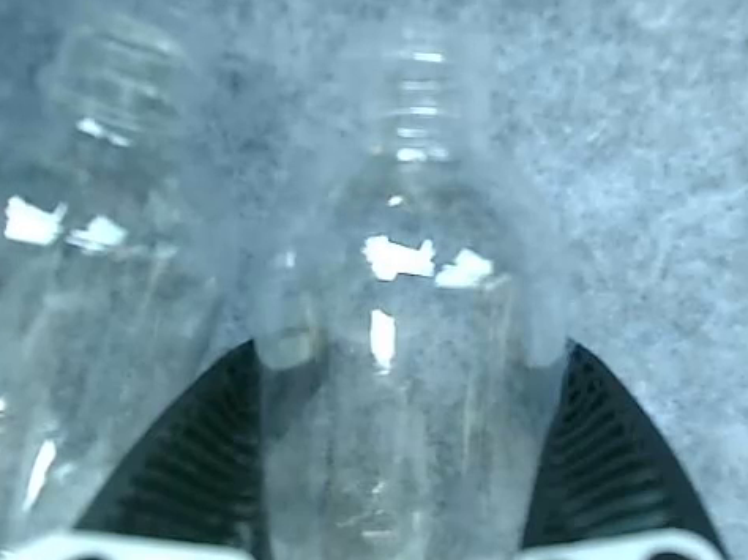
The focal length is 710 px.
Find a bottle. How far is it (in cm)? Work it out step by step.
Location: (411, 343)
Edge pixels: (265, 302), (543, 302)
Span in pixels = 543 - 265 = 278 px
Actual span ≈ 4.3 cm
Depth = focal length × actual span / span in pixels = 710 × 4.3 / 278 = 11.0 cm
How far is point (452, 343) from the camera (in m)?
0.11
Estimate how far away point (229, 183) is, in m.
0.11
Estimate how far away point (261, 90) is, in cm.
10.6
